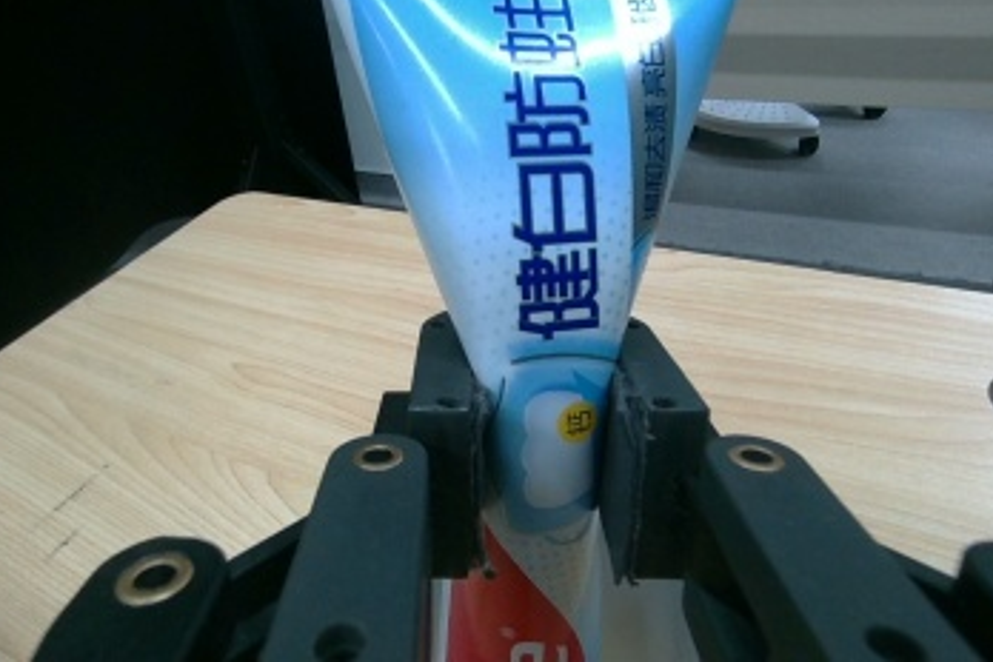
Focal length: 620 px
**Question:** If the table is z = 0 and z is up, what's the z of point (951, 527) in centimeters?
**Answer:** 0.0 cm

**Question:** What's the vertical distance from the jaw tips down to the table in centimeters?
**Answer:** 14.5 cm

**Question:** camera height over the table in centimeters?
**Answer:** 22.1 cm

